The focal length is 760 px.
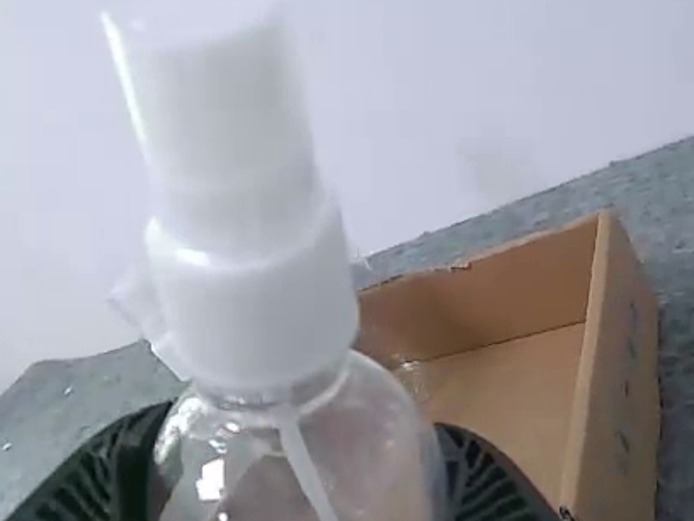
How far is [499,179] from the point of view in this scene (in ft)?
1.570

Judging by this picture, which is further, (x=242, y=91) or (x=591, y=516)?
(x=591, y=516)

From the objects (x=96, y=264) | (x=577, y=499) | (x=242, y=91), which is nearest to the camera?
(x=242, y=91)

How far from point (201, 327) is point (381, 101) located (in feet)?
1.302

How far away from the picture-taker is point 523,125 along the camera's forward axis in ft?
1.490

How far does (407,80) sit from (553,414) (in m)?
0.227

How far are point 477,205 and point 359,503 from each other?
40.5 cm

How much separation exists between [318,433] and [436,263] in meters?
0.380

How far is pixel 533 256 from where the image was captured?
1.105 feet

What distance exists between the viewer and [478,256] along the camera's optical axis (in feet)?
1.147

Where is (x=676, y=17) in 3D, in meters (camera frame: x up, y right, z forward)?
(0.122, 0.165, 0.399)

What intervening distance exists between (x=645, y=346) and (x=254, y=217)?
23.7 cm

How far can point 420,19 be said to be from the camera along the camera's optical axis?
0.436m

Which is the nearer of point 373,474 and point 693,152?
point 373,474

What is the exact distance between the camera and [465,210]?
49.7cm

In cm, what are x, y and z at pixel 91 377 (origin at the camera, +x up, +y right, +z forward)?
(-10.2, -22.4, 65.9)

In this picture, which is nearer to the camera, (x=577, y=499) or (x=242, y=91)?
(x=242, y=91)

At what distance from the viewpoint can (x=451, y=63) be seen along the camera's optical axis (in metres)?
0.446

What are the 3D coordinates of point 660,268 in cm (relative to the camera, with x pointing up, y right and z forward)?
(-0.4, 13.8, 34.8)

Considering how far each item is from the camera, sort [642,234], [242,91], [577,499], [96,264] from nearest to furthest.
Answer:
1. [242,91]
2. [577,499]
3. [642,234]
4. [96,264]

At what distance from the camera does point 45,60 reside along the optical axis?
0.510m

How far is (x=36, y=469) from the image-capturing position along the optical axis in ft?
1.841

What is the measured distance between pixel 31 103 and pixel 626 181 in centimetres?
39.4
